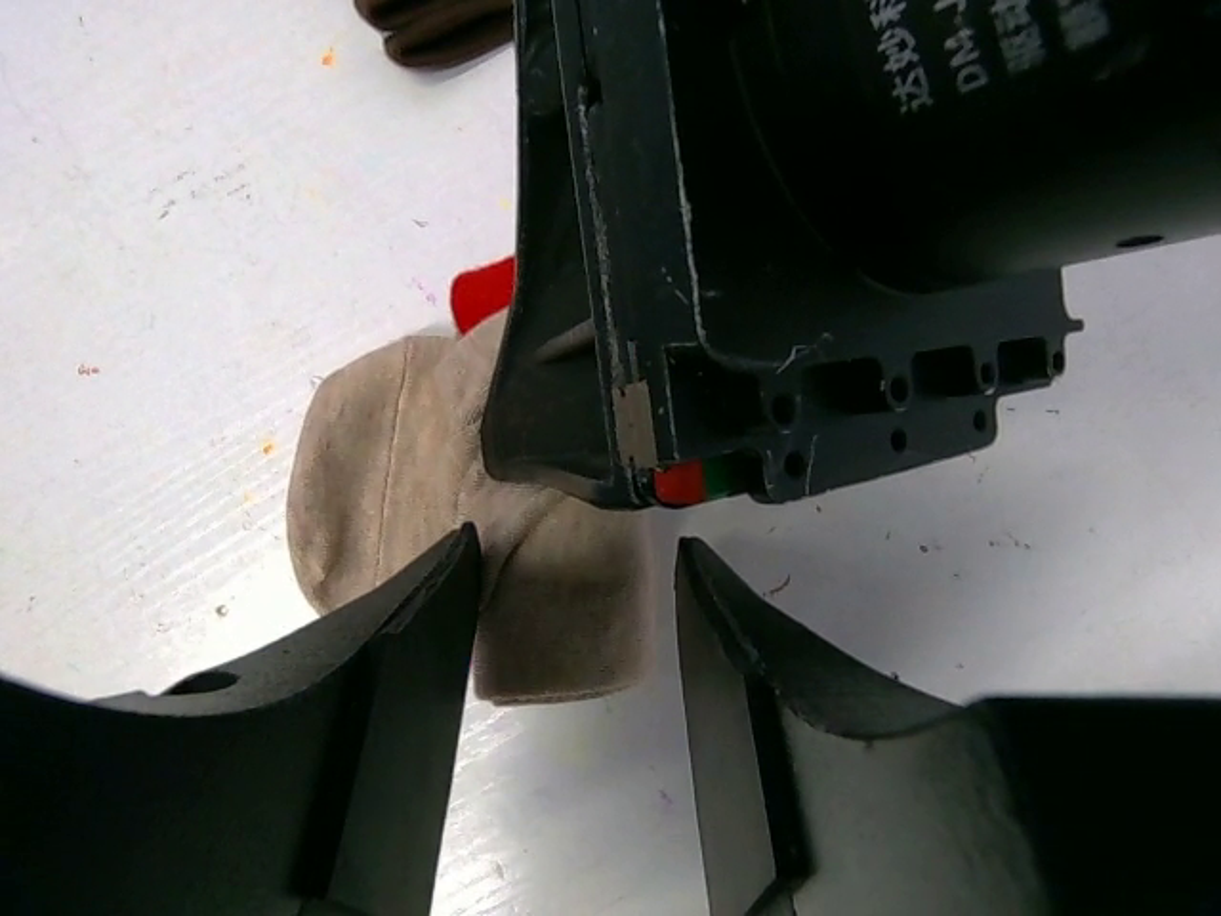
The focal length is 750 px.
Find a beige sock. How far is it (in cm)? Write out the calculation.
Pixel: (388, 472)
Edges: (345, 368), (571, 699)
Apparent size = sqrt((571 - 345)^2 + (699 - 368)^2) = 401 px
Real size ≈ 9.5 cm
Depth = focal length * real size / apparent size = 750 * 9.5 / 401 = 17.8 cm
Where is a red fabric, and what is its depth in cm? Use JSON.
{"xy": [481, 291], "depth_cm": 16.2}
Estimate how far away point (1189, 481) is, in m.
0.18
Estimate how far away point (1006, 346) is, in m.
0.11
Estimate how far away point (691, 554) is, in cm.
13.1
